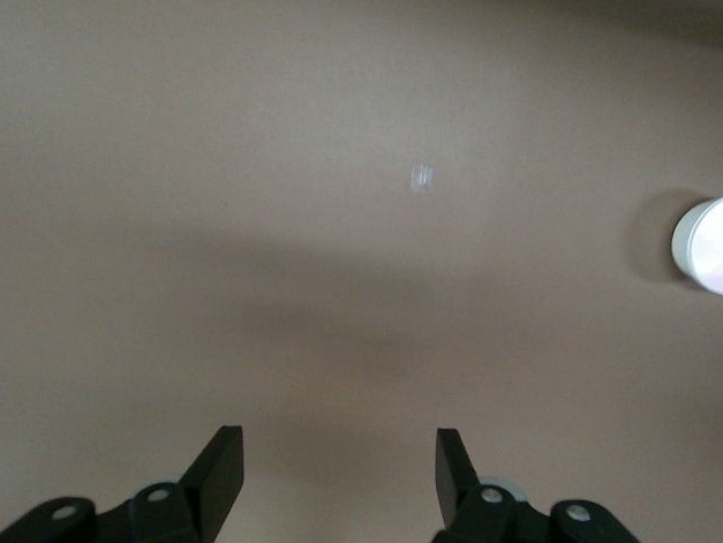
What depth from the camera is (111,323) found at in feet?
1.841

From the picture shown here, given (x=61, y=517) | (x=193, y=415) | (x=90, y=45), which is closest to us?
(x=61, y=517)

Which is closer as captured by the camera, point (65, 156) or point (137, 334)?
point (65, 156)

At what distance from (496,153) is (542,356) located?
0.879 ft

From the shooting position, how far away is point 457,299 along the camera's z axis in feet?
1.841

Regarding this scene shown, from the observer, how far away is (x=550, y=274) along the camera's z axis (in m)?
0.557

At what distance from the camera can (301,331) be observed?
22.32 inches

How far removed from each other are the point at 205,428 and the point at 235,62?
45.6 centimetres

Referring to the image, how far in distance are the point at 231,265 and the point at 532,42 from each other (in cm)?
43.5

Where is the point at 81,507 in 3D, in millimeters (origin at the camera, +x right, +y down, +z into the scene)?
(-66, 55, 104)

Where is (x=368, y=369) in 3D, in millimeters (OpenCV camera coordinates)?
(9, 127, 579)

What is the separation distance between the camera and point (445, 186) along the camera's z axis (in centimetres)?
53.2

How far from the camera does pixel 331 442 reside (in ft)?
1.971

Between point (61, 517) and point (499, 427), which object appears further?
point (499, 427)

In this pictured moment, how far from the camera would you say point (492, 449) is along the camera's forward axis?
1.988ft

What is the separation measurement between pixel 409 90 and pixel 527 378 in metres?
0.393

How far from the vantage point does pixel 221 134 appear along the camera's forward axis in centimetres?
51.6

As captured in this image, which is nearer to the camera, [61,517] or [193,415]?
[61,517]

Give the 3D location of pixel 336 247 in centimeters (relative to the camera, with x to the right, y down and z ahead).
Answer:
(-3.1, -2.9, 54.5)

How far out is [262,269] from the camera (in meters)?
0.550

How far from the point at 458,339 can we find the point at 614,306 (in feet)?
0.673

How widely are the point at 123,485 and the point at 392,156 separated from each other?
22.40 inches

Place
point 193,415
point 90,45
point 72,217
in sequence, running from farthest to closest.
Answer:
point 193,415
point 72,217
point 90,45
